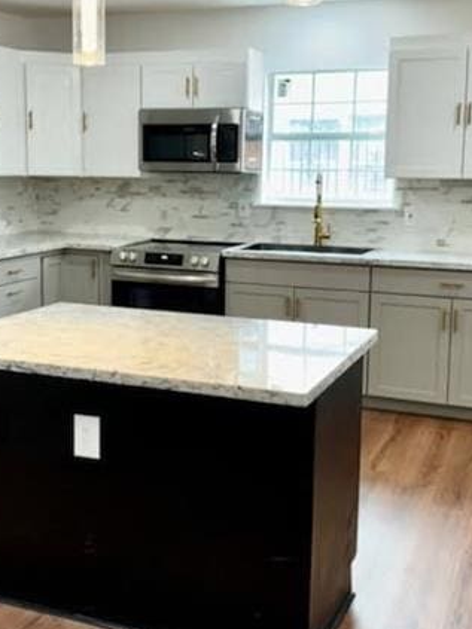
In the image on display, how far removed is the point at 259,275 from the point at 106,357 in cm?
280

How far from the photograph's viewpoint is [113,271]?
548 centimetres

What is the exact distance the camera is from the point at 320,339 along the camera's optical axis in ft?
9.04

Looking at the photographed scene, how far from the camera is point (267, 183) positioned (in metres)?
5.83

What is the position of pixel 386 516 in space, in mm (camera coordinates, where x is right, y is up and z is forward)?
(635, -857, 3622)

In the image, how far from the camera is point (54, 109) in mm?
5699

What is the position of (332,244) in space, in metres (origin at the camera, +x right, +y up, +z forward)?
(0.65, 0.47, 5.63)

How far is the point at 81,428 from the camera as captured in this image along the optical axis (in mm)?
2609

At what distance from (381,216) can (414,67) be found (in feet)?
3.25

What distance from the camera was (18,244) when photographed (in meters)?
5.71

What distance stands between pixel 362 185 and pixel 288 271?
36.8 inches

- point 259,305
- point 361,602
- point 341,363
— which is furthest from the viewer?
point 259,305

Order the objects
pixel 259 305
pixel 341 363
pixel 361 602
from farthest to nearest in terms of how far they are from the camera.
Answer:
pixel 259 305, pixel 361 602, pixel 341 363

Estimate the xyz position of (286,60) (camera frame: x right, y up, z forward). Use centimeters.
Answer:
(34, 172, 559)

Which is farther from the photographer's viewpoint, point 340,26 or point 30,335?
point 340,26

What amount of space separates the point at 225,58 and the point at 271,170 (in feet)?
2.79

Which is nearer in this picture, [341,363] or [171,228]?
[341,363]

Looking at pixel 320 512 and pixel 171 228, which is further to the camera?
pixel 171 228

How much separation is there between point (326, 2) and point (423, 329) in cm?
225

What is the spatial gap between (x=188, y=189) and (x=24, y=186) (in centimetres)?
131

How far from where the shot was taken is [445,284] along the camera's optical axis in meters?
4.80

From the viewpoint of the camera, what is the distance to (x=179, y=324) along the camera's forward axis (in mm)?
2993

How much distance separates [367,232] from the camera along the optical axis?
5.56 metres
